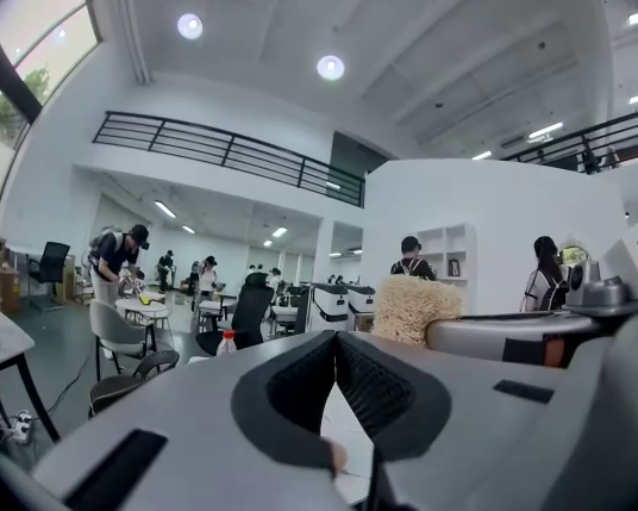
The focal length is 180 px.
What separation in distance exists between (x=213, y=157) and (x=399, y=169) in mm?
3556

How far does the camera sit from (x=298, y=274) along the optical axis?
20.367 feet

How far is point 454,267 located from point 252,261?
5.58 meters

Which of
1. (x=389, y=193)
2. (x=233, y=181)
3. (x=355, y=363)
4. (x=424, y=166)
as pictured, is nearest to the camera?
(x=355, y=363)

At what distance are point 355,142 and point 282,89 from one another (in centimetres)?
248.4

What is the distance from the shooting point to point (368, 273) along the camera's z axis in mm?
3402

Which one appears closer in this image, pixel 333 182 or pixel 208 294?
pixel 208 294

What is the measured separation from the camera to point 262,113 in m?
3.25

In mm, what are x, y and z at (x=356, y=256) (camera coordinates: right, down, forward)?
(1257, 46, 5935)

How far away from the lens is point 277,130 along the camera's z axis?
3384mm

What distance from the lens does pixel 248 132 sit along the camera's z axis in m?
3.10

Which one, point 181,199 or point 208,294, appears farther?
point 181,199

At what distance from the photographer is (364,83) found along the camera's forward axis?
10.491ft

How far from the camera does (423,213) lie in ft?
8.01

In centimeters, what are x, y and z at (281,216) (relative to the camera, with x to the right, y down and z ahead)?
(-87.9, -90.8, 408.0)

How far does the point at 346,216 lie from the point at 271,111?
3.00 metres

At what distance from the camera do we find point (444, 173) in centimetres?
213.0

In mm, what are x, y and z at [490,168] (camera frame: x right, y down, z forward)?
(2103, -1046, 1496)

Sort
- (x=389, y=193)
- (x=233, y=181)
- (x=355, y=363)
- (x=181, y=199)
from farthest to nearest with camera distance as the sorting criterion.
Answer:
(x=181, y=199), (x=389, y=193), (x=233, y=181), (x=355, y=363)

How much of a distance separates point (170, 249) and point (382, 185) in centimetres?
618.9

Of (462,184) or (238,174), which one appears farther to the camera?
(238,174)

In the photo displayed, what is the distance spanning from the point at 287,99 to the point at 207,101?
1.76 metres

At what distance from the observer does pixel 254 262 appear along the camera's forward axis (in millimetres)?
5930
